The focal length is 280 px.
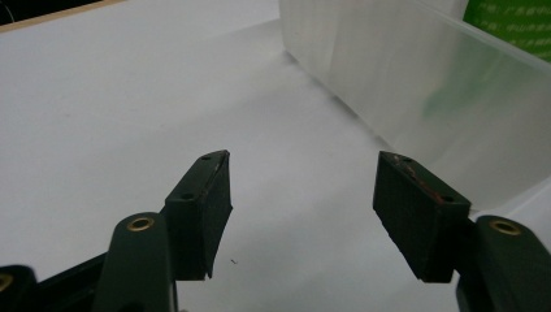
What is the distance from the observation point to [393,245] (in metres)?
0.158

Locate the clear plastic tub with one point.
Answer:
(422, 83)

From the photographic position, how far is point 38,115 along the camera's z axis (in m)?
0.227

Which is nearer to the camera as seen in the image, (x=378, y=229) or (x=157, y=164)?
(x=378, y=229)

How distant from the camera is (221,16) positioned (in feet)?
1.032

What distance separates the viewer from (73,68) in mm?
263

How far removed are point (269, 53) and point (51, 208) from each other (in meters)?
0.210

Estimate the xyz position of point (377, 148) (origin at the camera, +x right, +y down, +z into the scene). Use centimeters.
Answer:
(7.2, -0.5, 19.8)

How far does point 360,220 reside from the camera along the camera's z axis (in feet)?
0.549

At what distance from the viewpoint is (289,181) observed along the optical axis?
7.27 inches

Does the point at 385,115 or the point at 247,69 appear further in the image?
the point at 247,69

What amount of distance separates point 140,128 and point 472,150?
0.215 metres

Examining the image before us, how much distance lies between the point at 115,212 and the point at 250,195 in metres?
0.084

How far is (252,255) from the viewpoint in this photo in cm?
15.7

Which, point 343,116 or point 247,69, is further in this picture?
point 247,69

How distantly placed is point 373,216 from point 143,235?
0.139m

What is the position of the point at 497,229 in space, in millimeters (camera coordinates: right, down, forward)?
(50, 17, 63)

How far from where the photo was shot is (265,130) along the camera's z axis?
0.692 ft
